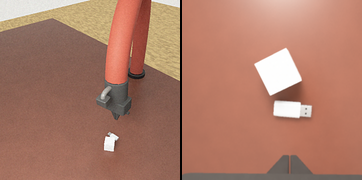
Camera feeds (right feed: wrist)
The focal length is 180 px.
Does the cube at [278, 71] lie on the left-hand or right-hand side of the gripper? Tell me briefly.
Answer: The cube at [278, 71] lies to the gripper's left.
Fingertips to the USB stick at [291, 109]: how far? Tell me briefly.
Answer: The distance separating the USB stick at [291, 109] from the fingertips is 2.8 in.
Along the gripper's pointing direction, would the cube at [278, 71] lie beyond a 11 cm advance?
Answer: nope
